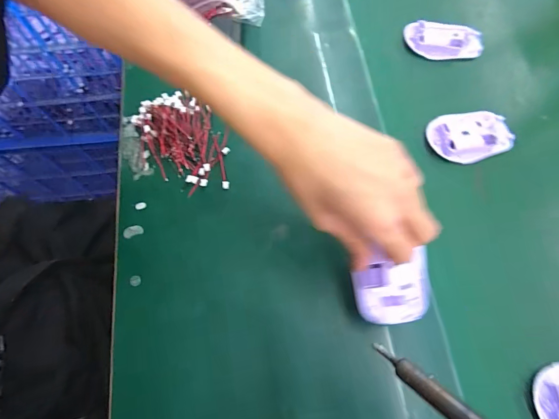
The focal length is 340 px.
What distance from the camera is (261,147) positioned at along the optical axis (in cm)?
23.5

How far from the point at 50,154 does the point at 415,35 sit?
0.81 meters

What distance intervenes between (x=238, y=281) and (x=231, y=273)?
10 mm

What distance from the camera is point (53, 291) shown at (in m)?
0.38

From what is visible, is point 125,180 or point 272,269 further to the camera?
point 125,180

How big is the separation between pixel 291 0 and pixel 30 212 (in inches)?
17.28

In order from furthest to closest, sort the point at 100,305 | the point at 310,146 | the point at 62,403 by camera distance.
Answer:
the point at 100,305 > the point at 62,403 > the point at 310,146

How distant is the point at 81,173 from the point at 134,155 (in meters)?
0.62

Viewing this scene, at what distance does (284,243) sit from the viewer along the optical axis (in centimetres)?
34.9

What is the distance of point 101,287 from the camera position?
398mm

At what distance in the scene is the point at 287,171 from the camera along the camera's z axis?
0.775ft

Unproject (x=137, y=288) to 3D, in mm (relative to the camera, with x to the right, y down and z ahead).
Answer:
(-138, 77, 336)

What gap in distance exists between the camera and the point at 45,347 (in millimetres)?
351

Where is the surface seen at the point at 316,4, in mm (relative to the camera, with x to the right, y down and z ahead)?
(50, -280, 471)

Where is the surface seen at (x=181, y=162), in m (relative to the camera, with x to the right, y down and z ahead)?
(-0.109, -0.053, 0.386)

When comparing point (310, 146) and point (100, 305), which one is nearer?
point (310, 146)

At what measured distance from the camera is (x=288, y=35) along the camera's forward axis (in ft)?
1.46

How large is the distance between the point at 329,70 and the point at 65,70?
468 mm

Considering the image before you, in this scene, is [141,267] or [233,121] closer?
[233,121]

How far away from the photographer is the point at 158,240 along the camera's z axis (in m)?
0.35

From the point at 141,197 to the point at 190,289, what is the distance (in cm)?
11.6

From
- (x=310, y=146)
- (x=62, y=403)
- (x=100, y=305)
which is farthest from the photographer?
(x=100, y=305)

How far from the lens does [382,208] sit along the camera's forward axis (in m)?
0.22
